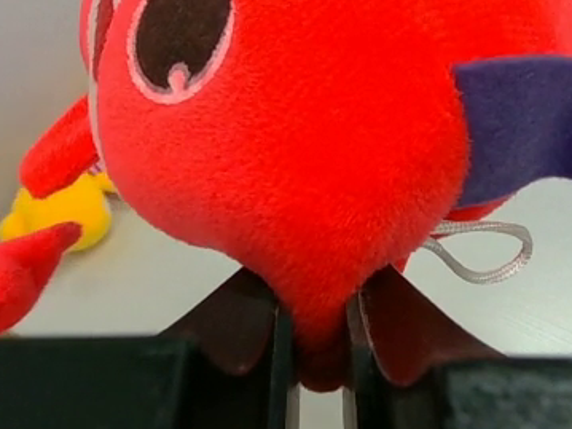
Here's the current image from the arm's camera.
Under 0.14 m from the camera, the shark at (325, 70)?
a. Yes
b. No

a

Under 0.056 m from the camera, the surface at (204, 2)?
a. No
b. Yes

a

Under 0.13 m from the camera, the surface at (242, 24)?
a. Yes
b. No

a

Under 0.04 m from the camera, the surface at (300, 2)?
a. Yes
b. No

b

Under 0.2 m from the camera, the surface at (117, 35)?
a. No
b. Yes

b

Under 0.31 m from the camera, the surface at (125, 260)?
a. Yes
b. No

b

